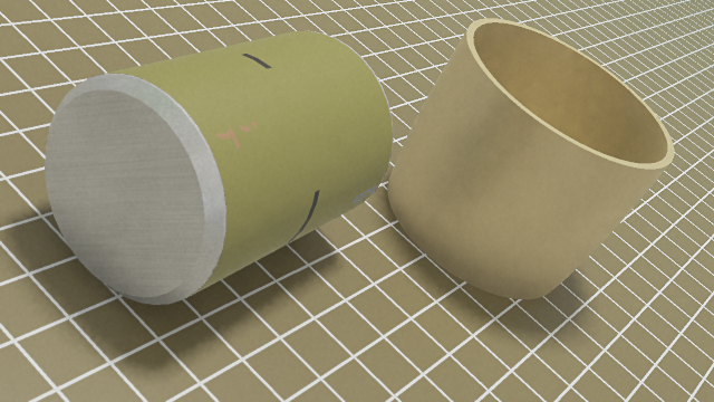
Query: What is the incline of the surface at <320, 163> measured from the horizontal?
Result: 55°
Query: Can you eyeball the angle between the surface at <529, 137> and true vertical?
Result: 0°
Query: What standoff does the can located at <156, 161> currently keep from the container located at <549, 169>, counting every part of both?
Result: 4 cm
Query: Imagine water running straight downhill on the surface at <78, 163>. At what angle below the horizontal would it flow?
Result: 90°
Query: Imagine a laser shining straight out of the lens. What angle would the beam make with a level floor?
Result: 31°
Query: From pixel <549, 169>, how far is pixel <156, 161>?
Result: 16 cm
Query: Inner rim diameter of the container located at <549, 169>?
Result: 10 cm
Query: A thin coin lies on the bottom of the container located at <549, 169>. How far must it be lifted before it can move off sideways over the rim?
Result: 8 cm
